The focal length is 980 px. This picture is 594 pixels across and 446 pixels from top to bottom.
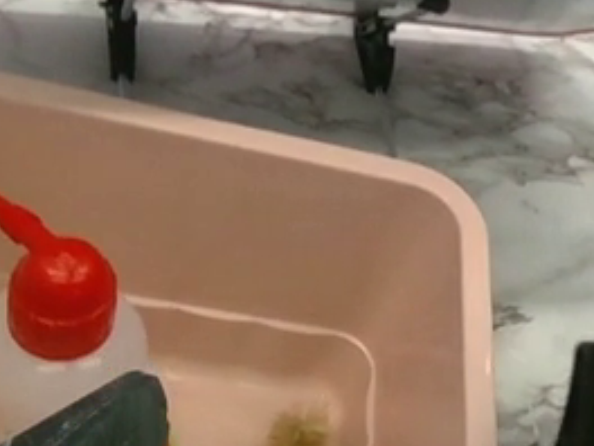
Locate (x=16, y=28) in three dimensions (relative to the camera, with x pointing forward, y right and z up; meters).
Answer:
(0.583, -0.153, 0.108)

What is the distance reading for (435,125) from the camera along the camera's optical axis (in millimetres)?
610

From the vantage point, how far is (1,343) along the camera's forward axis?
340 mm

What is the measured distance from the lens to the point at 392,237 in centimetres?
39.4

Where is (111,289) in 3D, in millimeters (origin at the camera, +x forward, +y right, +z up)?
(327, -58, -22)

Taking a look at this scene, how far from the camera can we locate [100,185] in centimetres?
38.7

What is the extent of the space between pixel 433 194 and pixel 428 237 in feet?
0.06

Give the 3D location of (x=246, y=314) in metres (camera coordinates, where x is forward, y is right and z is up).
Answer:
(0.444, -0.021, -0.041)

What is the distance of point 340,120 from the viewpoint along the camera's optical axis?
59.5 centimetres

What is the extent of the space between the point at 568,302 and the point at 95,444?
458mm

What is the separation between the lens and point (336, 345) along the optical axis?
450mm

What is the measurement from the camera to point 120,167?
1.244ft

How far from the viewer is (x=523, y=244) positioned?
56.4 cm

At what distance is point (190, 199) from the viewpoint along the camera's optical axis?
39.0cm

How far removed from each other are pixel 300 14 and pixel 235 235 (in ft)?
0.92
